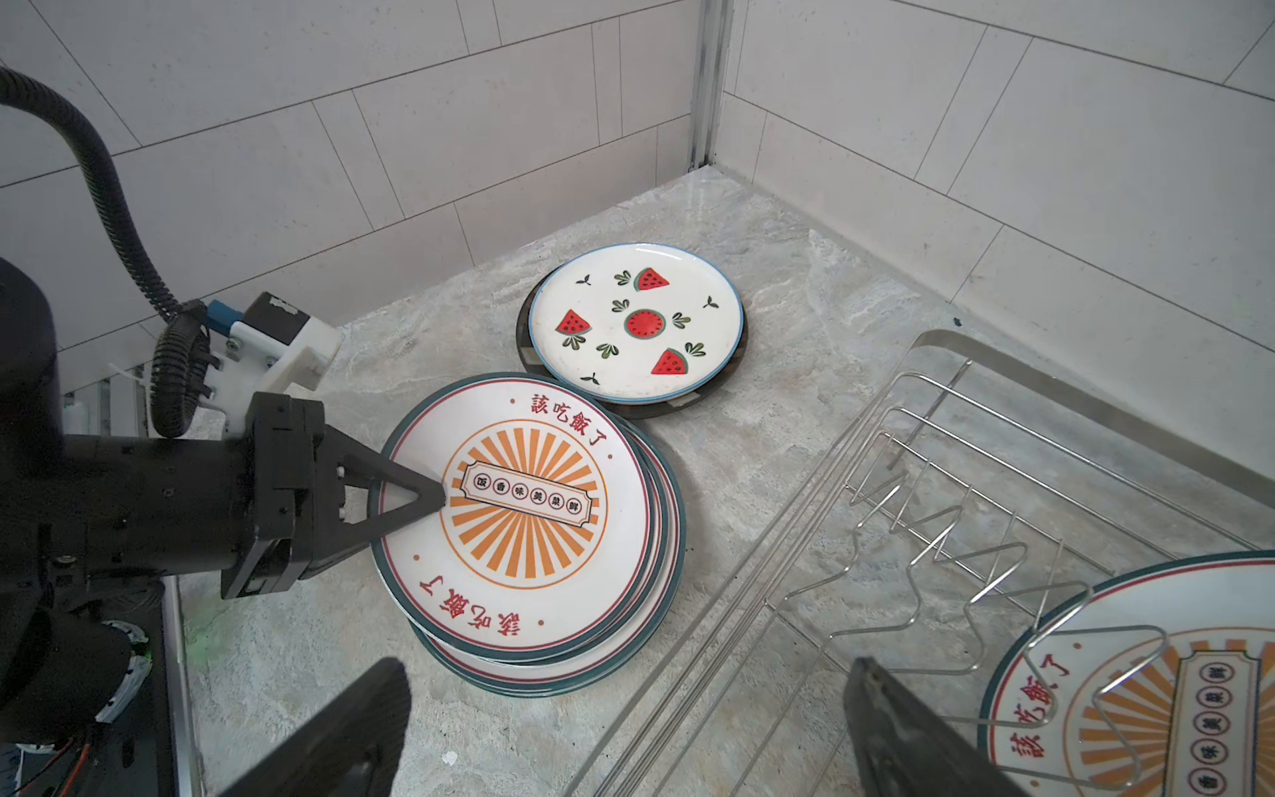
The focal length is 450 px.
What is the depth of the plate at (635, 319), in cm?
43.5
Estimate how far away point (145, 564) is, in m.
0.184
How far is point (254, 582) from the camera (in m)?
0.213
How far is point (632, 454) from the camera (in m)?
0.329
